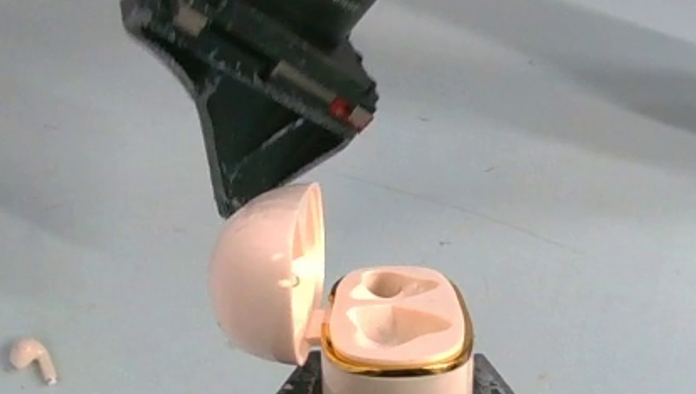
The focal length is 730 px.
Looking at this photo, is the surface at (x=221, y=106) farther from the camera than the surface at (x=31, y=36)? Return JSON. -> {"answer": false}
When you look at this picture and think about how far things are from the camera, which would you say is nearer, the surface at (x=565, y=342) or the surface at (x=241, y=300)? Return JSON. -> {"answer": "surface at (x=241, y=300)"}
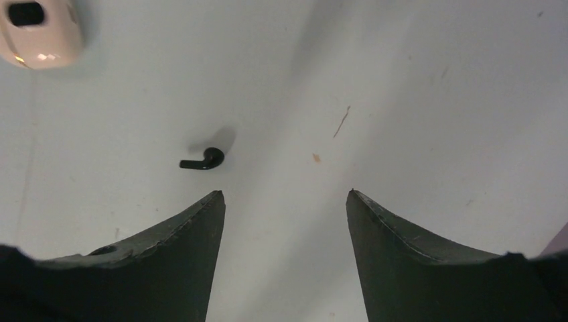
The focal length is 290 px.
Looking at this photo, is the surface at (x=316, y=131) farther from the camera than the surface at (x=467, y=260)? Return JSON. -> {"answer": true}
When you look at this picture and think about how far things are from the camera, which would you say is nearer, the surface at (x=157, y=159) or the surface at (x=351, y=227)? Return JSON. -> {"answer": "surface at (x=351, y=227)"}
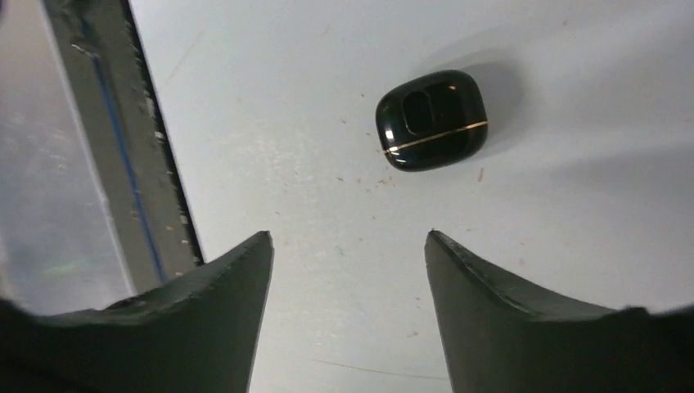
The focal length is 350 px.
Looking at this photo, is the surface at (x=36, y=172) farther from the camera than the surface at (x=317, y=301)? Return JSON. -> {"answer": true}
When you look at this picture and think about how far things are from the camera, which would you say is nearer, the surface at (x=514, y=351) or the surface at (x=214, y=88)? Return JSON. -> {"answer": "surface at (x=514, y=351)"}
